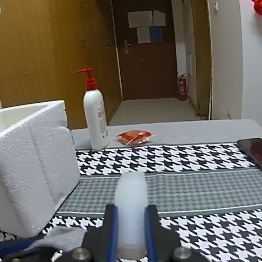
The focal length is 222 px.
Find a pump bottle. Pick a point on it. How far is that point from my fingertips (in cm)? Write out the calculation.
Where the fingertips would meet: pixel (132, 215), depth: about 12.9 cm
Pump bottle: pixel (95, 114), depth: about 50.6 cm
Forward = object depth - fingertip depth = 50.6 - 12.9 = 37.7 cm
Right of the fingertips: about -8.3 cm
Down from the fingertips: about -12.8 cm
Straight-line distance = sqrt(forward^2 + right^2 + down^2) = sqrt(37.7^2 + (-8.3)^2 + (-12.8)^2) = 40.7 cm
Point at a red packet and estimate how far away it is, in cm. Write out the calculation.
Position in the image: (134, 137)
Edge pixels: (117, 139), (151, 135)
Apparent span = sqrt((151 - 117)^2 + (139 - 135)^2) = 34 px
Physical span: about 8.9 cm
Distance = focal length * physical span / apparent span = 222 * 8.9 / 34 = 58.1 cm
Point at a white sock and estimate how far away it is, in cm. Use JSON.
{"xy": [65, 238], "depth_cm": 20.1}
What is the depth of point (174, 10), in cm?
320.7
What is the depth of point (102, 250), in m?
0.082
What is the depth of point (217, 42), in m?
1.644
